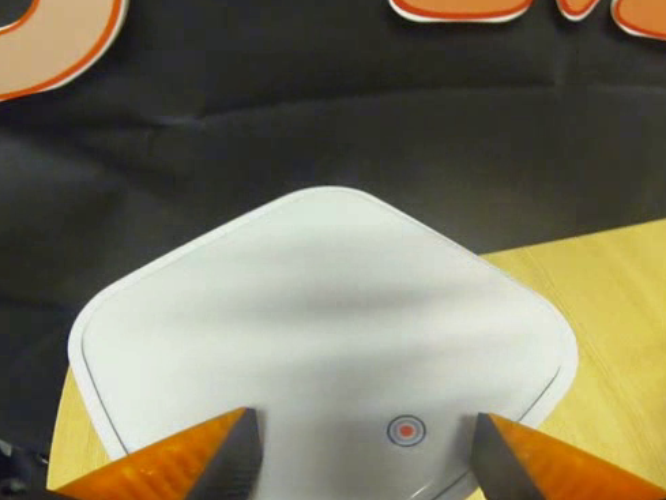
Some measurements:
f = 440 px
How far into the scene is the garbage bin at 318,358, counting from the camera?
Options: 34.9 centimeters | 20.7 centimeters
20.7 centimeters
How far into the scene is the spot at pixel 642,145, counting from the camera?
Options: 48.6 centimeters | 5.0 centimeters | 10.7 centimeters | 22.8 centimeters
48.6 centimeters
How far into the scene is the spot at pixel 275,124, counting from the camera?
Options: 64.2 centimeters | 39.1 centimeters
39.1 centimeters
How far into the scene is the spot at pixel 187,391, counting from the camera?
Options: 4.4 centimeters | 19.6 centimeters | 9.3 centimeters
19.6 centimeters
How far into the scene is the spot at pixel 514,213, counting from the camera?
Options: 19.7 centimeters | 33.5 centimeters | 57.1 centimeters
57.1 centimeters
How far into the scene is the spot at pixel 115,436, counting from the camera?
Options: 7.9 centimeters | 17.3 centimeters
17.3 centimeters
